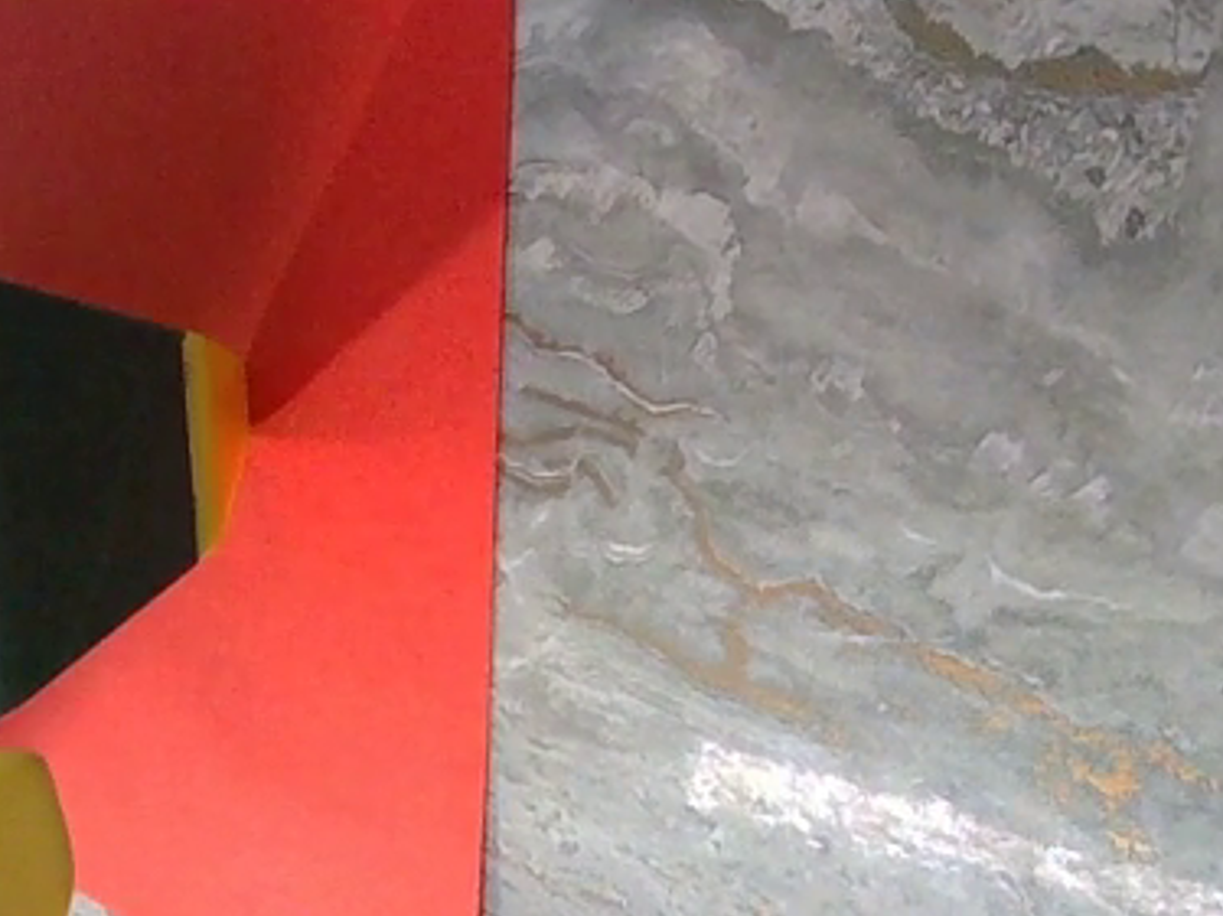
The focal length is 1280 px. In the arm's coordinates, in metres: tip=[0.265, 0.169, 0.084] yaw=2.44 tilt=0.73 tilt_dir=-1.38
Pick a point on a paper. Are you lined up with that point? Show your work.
Paper: pixel (334, 650)
Spot straight below the gripper: (1027, 612)
Gap right in the image ≈ -0.122 m
Gap up in the image ≈ -0.021 m
Image right, in the arm's axes = (cos(yaw), sin(yaw)) = (cos(2.44), sin(2.44)) = (-0.764, 0.645)
Image up, in the arm's axes = (-sin(yaw), cos(yaw)) = (-0.645, -0.764)
Move = gap right · image right + gap up · image up = -0.122 · (-0.764, 0.645) + (-0.021) · (-0.645, -0.764) = (0.107, -0.063) m
Target = tip + move = (0.265, 0.169) + (0.107, -0.063) = (0.372, 0.106) m
Length of the move = √(0.107² + (-0.063)²) = 0.124 m
Lined up (within 0.02 m)? 0.124 ≥ 0.02, so no
